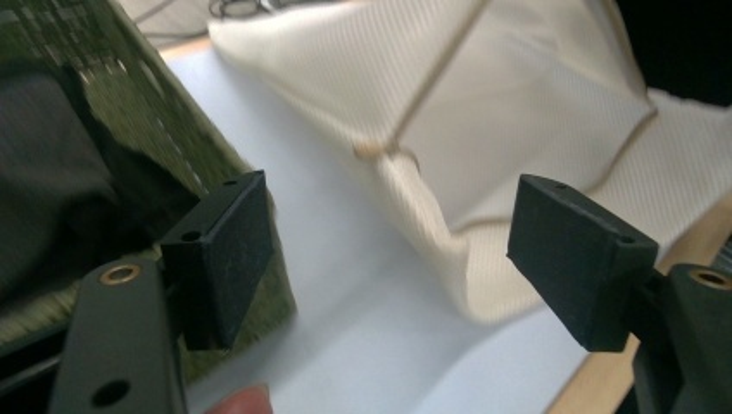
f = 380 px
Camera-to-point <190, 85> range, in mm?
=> About 408 millimeters.
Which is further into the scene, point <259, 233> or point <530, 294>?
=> It's point <530, 294>.
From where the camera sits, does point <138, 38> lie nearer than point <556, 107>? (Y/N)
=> Y
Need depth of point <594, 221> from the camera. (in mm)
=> The depth is 76 millimeters.
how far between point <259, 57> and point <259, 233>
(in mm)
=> Just about 265 millimeters.
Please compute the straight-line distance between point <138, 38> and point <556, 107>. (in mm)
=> The distance is about 390 millimeters.
